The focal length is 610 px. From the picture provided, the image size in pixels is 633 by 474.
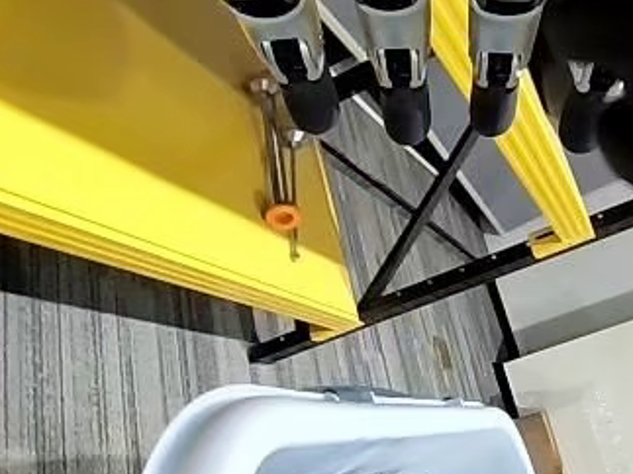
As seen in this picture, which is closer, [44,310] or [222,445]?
[222,445]

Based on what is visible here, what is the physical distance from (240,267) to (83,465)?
248mm

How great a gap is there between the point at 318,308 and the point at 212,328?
0.598 feet

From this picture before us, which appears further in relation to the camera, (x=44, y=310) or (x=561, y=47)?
(x=44, y=310)

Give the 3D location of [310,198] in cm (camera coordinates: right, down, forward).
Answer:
(-0.5, -5.2, 87.2)

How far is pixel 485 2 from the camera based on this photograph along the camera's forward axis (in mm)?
147

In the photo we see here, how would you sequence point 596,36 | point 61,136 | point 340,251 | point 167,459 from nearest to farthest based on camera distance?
point 596,36, point 167,459, point 61,136, point 340,251

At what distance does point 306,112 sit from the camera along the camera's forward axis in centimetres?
18.1

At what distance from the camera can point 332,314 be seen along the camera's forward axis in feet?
2.617

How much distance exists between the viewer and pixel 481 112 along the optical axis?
0.192 m

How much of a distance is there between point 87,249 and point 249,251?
179mm

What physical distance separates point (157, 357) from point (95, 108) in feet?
1.037

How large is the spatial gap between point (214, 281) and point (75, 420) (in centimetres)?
19.8

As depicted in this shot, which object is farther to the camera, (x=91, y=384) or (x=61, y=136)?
(x=91, y=384)

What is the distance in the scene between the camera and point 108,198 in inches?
22.32

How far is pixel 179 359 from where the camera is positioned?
2.655ft

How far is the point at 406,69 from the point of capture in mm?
176

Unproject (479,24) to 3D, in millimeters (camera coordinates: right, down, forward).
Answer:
(42, -54, 157)

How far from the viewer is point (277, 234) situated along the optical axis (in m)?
0.761

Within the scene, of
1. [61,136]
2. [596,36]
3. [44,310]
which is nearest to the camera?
[596,36]

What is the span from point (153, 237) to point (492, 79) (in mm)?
462

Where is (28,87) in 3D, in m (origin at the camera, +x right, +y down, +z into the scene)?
(-0.222, -0.116, 0.551)

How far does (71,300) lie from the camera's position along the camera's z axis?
0.726 m
